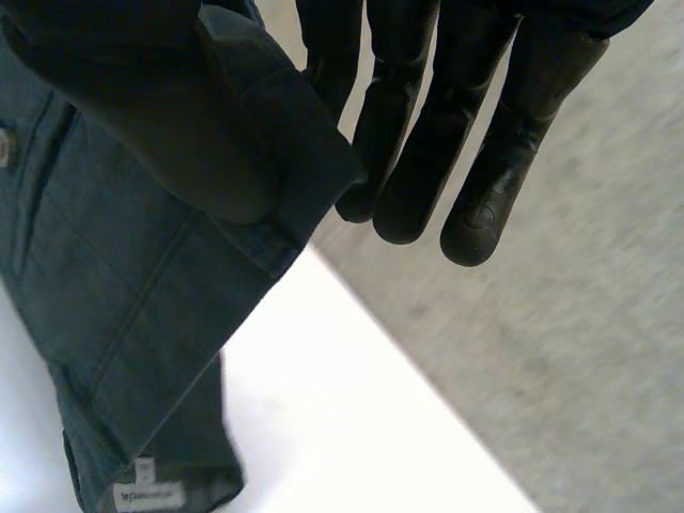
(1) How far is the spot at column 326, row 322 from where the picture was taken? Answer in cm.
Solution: 64.0 cm
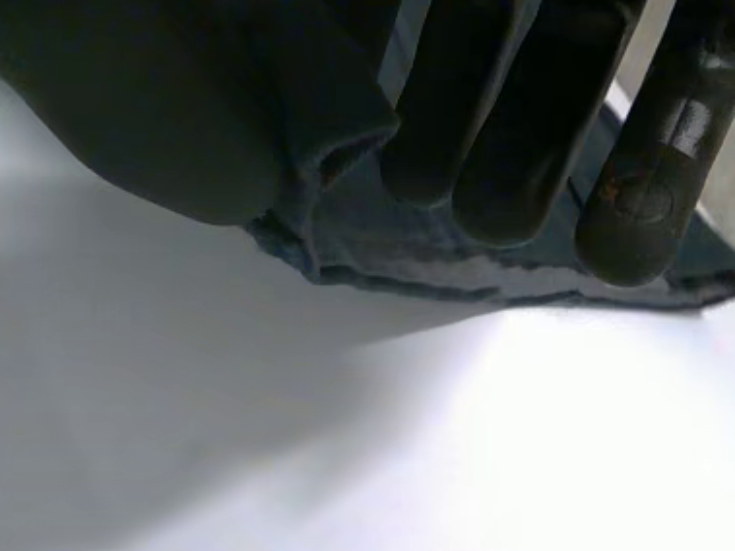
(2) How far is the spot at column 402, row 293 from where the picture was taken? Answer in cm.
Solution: 23.2 cm
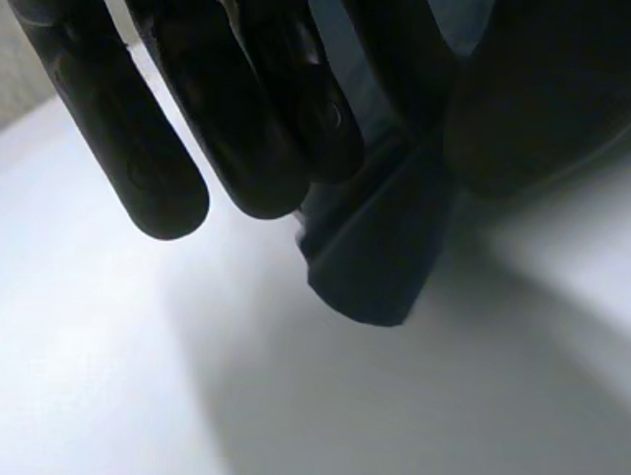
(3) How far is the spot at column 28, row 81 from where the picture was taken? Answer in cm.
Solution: 61.5 cm
